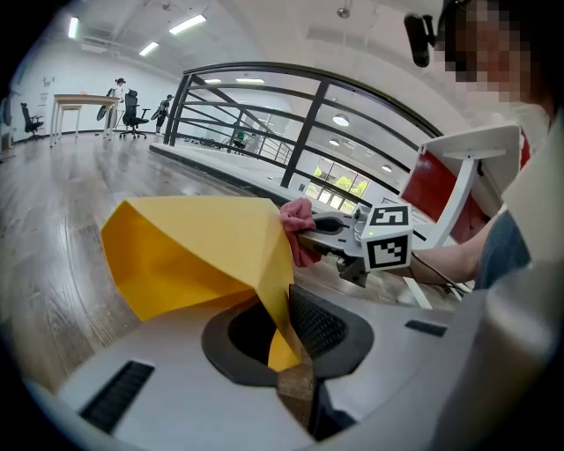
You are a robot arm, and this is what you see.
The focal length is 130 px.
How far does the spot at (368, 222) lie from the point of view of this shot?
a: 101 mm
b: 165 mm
b
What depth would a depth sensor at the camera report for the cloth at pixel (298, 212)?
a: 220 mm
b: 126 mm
a
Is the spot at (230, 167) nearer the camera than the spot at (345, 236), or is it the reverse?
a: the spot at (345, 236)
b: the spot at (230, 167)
a
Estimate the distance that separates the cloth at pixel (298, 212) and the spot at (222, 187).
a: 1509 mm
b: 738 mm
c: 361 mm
b
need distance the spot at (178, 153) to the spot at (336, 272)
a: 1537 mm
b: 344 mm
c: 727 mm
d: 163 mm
a
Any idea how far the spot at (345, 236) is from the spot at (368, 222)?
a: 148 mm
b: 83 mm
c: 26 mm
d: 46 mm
d
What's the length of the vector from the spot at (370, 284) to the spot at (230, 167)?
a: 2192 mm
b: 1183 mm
b
